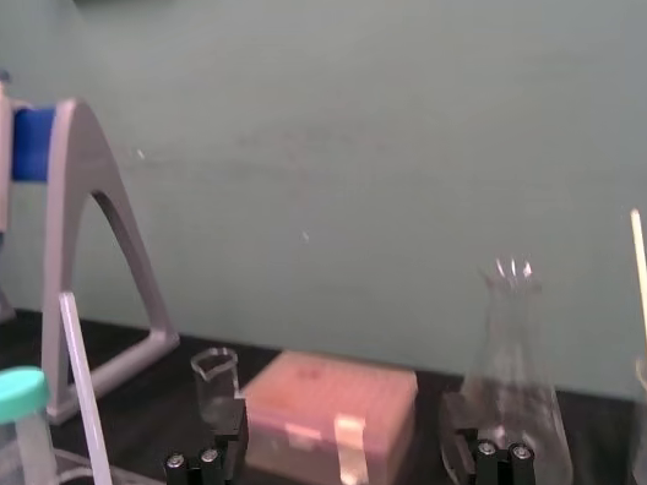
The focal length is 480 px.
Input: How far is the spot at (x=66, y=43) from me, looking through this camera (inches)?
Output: Close to 34.1 in.
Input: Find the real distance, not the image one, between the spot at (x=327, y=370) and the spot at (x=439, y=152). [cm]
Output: 40.2 cm
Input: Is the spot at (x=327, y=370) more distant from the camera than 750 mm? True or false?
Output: False.
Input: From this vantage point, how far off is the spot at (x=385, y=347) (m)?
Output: The spot at (x=385, y=347) sits about 0.790 m away.
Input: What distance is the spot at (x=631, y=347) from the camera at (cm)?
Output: About 64.6 cm from the camera.
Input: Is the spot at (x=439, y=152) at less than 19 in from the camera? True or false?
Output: False.
